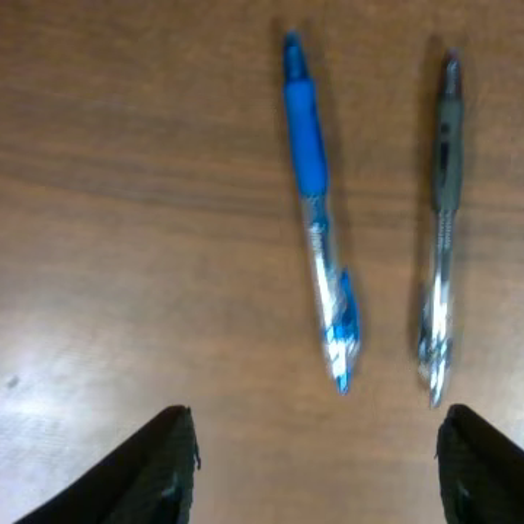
Give the along-axis distance from the fingertip plane to the grey pen @ <435, 334>. Measure in centimetres.
Answer:
about 9.3 cm
Need the left-right offset of the grey pen @ <435, 334> wrt the fingertips. Measure in centimetres.
Answer:
4.6 cm right
